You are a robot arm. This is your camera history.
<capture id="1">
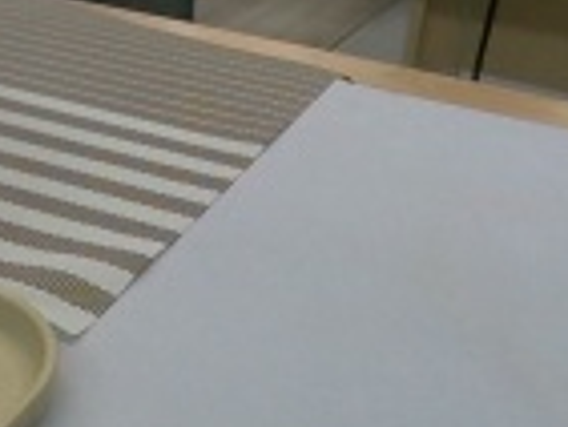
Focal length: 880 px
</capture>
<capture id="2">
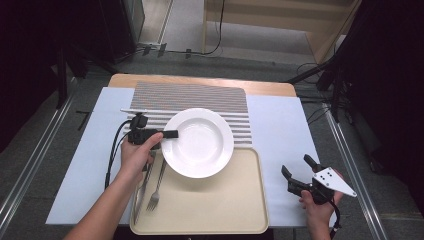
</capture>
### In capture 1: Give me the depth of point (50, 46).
~45 cm.

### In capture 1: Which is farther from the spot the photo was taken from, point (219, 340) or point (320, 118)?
Point (320, 118).

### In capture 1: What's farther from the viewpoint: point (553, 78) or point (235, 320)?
Point (553, 78).

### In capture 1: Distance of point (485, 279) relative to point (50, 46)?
~26 cm.

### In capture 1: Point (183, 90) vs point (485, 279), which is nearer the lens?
Point (485, 279).

